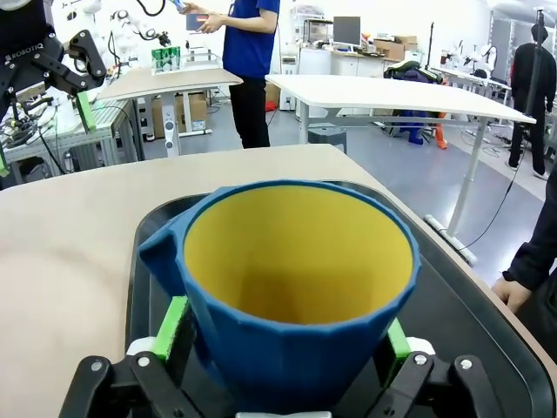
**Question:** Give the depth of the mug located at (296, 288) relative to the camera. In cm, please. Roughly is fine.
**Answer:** 15 cm

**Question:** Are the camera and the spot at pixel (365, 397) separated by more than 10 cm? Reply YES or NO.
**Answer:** YES

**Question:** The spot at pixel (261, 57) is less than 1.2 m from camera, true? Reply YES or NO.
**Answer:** NO

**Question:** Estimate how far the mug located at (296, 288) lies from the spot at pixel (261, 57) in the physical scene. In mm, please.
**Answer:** 1606 mm

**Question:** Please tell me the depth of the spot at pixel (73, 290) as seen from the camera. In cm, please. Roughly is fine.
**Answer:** 23 cm

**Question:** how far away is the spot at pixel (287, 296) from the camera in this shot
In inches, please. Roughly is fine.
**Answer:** 6 in

